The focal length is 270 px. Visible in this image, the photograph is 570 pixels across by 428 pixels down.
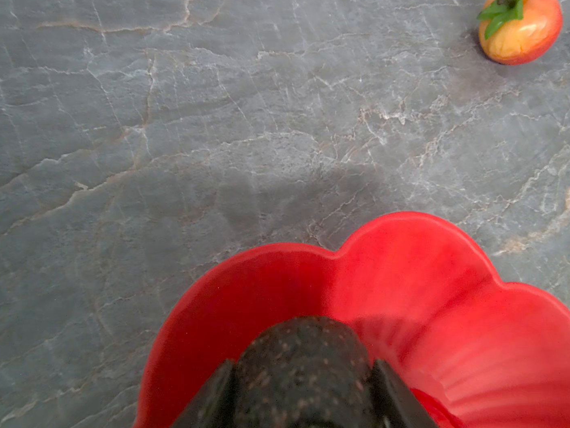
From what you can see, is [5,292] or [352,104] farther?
[352,104]

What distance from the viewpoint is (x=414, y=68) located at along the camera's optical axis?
0.697 feet

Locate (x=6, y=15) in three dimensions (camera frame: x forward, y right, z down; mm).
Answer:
(165, -154, -104)

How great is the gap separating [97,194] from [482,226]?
24.9 cm

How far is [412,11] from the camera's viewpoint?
226 millimetres

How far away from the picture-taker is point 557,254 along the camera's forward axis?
0.652ft

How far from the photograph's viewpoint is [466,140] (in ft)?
0.677

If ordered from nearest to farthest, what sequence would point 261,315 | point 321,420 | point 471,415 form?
1. point 321,420
2. point 261,315
3. point 471,415

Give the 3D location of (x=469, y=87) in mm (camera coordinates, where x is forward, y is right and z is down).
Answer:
(219, 157, -100)

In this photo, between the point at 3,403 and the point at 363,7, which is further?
the point at 363,7

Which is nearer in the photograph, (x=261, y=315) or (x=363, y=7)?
(x=261, y=315)

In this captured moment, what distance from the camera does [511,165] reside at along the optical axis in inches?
8.24

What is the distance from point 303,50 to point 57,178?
0.167 meters

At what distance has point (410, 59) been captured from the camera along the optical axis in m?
0.213

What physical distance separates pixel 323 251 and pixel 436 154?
0.461 ft

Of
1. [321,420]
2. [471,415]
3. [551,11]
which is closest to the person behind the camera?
[321,420]

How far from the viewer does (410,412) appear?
0.213ft

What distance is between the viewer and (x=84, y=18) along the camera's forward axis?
0.566ft

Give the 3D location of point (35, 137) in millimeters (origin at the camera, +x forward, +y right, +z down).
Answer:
(153, -130, -37)

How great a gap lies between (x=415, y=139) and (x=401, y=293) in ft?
0.371

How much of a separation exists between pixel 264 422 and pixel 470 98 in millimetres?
259

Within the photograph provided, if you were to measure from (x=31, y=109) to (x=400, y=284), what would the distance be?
215 millimetres

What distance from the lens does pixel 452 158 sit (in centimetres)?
20.0
